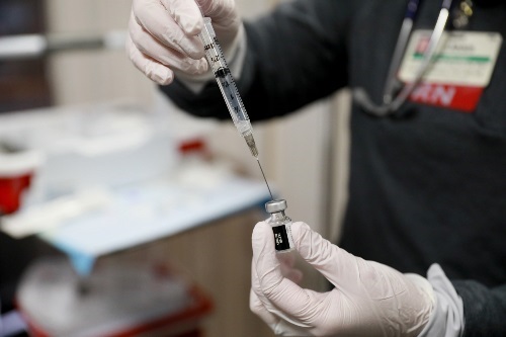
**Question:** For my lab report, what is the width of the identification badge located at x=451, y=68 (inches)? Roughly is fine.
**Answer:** Approximately 3 inches

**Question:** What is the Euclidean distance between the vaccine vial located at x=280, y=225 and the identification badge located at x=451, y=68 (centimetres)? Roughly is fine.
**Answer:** Approximately 23 centimetres

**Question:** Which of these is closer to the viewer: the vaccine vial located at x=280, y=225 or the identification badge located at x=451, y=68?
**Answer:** The vaccine vial

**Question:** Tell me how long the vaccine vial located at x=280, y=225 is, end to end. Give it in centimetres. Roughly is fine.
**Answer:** Approximately 3 centimetres

